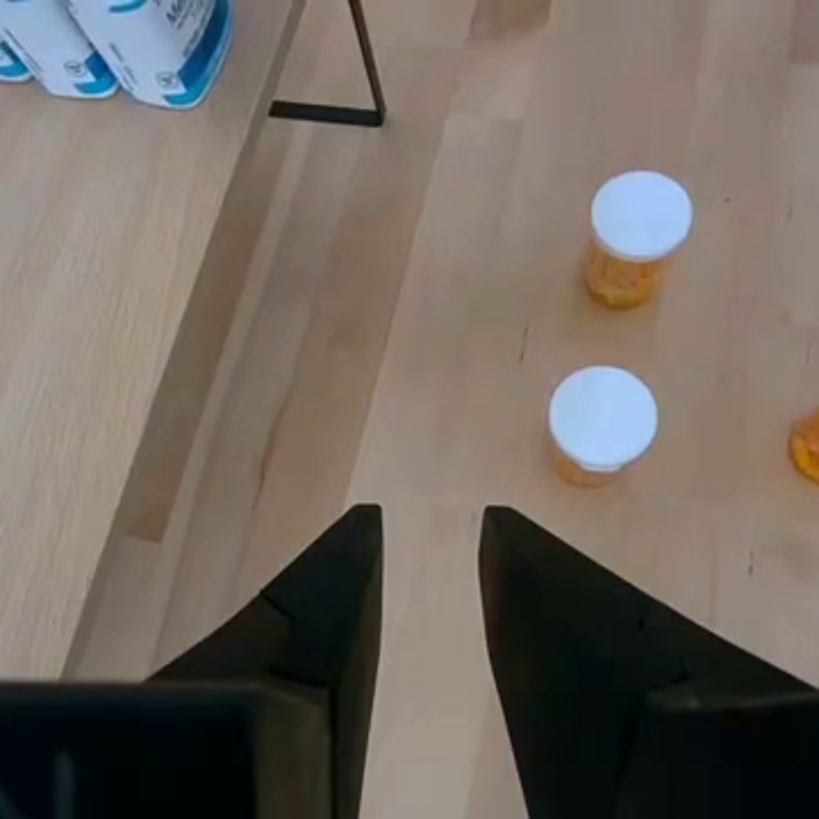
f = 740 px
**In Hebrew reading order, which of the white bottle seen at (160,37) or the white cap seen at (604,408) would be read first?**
The white cap.

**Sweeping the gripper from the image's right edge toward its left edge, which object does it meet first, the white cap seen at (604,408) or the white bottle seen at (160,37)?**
The white cap.

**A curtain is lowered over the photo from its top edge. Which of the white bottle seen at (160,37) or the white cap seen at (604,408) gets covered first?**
The white bottle.

